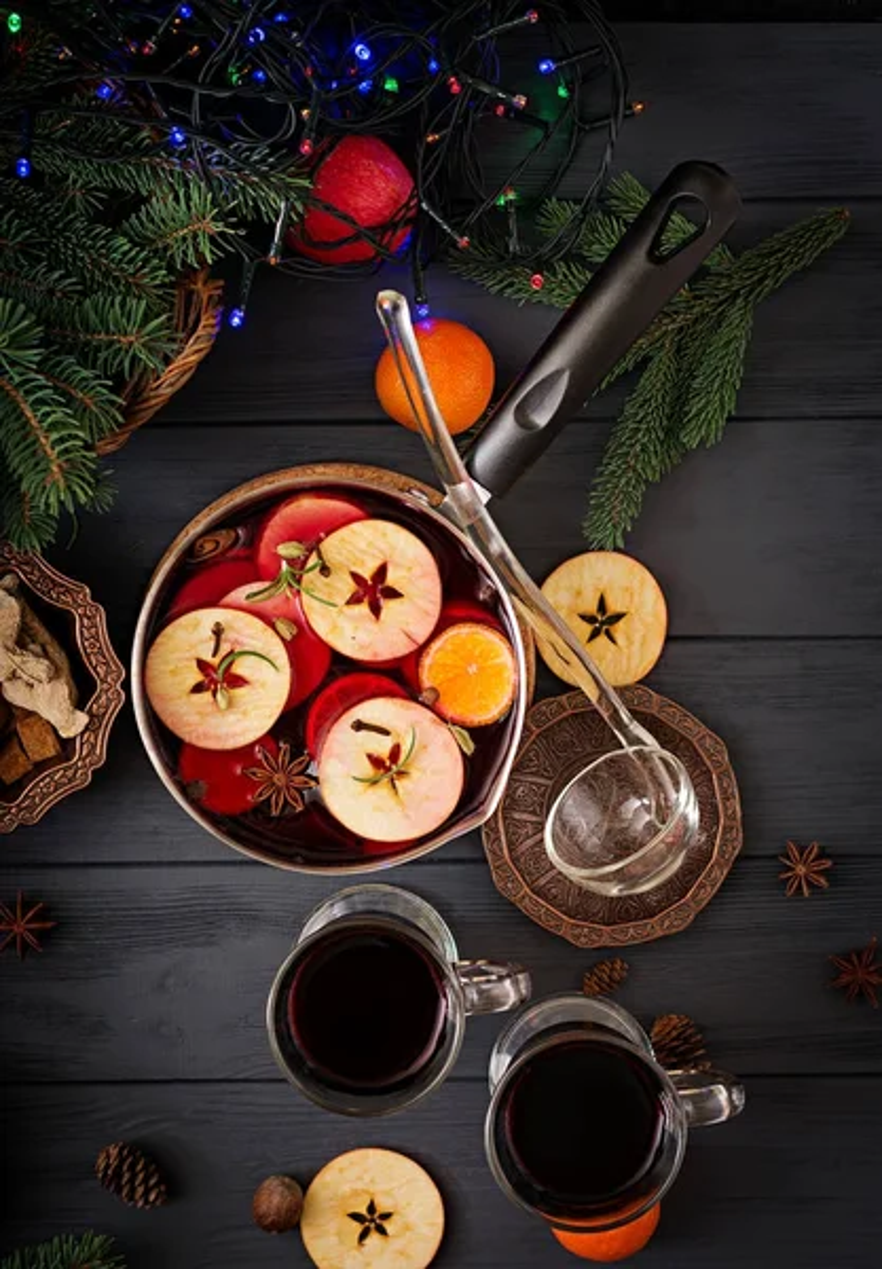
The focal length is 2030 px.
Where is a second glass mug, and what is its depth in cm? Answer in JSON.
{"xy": [591, 1113], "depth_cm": 95.3}
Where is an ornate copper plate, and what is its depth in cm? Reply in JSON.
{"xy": [550, 773], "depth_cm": 101.3}
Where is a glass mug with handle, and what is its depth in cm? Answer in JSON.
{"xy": [379, 1001], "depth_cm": 95.1}
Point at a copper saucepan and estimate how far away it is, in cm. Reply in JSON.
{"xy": [430, 519], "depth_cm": 94.6}
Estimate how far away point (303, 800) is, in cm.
95.0
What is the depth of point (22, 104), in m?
0.89
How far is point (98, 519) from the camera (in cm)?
101.5
